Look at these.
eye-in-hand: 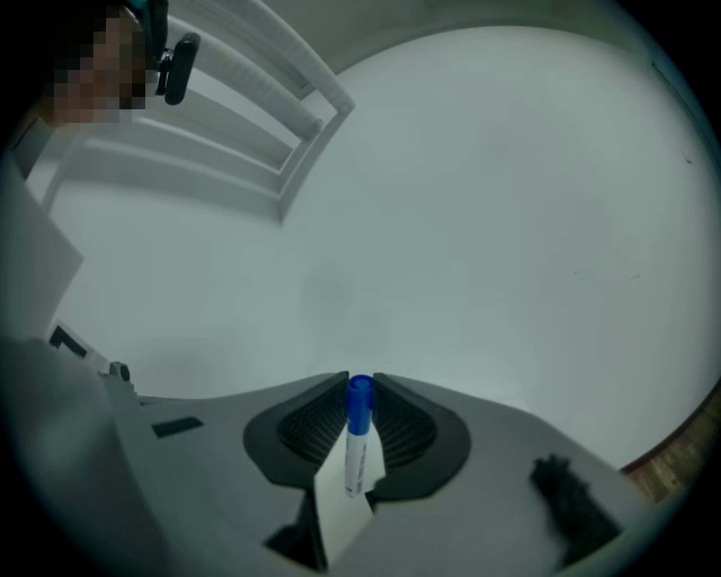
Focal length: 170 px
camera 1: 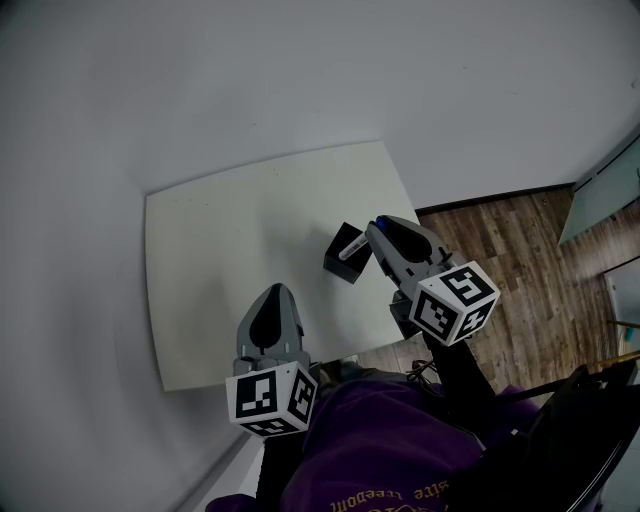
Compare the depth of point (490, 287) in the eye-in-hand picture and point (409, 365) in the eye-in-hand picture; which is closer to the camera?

point (490, 287) in the eye-in-hand picture

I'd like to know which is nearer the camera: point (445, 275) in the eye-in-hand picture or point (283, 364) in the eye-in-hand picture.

point (445, 275) in the eye-in-hand picture

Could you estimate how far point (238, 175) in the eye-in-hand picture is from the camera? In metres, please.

0.616 m

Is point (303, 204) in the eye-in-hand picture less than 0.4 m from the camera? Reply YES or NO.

NO

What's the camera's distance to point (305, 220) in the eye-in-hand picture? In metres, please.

0.711 m

